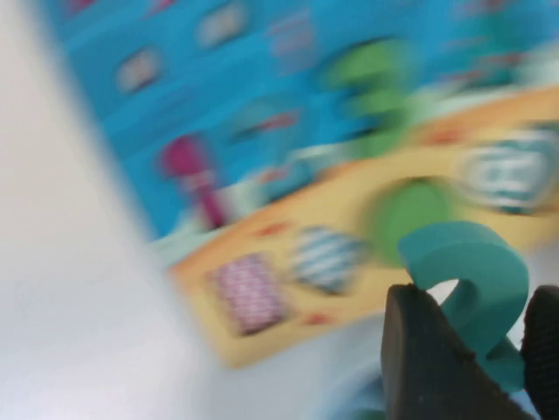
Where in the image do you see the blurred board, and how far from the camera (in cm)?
[175, 104], 21.5 cm

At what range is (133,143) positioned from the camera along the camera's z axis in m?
0.222

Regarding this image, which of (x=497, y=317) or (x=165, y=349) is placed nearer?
(x=497, y=317)

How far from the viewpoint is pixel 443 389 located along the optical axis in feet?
0.231

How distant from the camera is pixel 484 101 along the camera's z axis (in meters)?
0.213

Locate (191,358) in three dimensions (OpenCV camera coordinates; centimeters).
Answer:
(-4.3, 6.9, 25.7)

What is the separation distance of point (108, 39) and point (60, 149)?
0.053 metres

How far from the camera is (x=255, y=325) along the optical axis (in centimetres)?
24.4

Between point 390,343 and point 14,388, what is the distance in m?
0.227

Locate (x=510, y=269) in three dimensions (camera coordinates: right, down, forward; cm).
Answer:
(4.8, 1.1, 11.3)

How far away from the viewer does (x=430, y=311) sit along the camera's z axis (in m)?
0.099

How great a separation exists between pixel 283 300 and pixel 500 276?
136 millimetres

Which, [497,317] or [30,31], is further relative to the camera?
[30,31]

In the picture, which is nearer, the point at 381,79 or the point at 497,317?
the point at 497,317

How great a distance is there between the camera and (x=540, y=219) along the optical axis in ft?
0.739

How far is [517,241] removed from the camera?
0.228 meters

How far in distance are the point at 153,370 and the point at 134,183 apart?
0.095m

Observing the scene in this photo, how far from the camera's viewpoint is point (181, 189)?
0.226m
